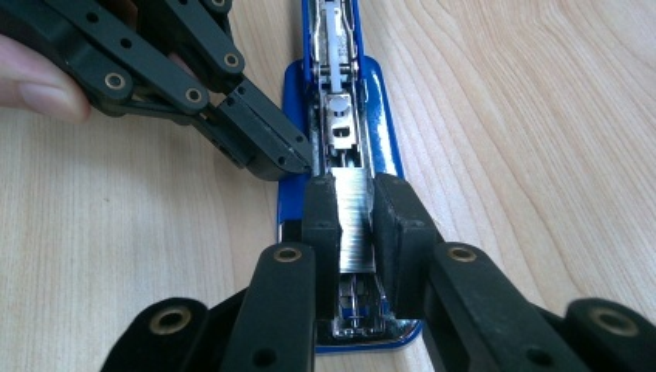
sensor-to-spot at pixel x=577, y=273 distance	14.0 centimetres
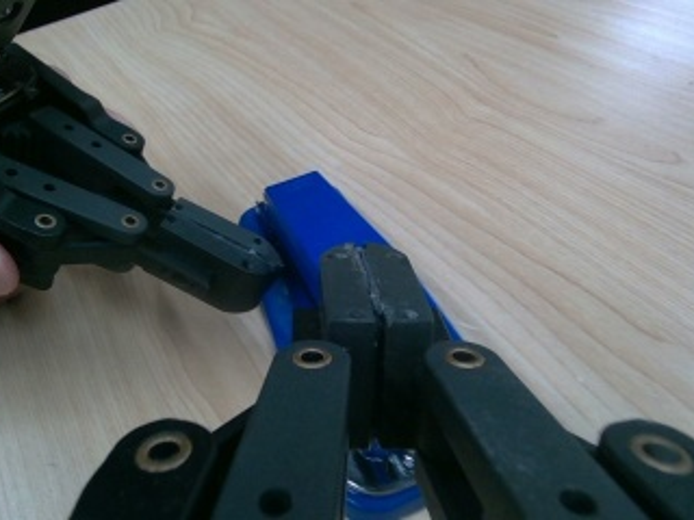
sensor-to-spot at pixel x=332, y=406 distance	6.2 centimetres
